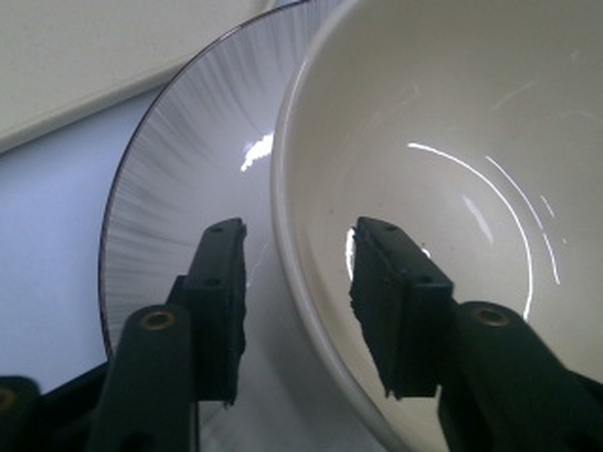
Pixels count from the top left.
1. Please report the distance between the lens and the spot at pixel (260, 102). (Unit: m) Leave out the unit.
0.136
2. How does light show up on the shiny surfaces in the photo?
It makes bright white glare spots and curved streaks on them.
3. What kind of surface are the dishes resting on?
They are on a smooth, plain surface that looks pale blue or white.
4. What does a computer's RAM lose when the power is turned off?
The data stored in it
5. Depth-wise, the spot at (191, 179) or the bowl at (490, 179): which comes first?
spot at (191, 179)
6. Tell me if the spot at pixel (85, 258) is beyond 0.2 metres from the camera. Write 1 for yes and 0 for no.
0
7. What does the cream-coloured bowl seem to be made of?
Glazed ceramic
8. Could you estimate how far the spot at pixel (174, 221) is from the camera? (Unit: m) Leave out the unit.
0.123
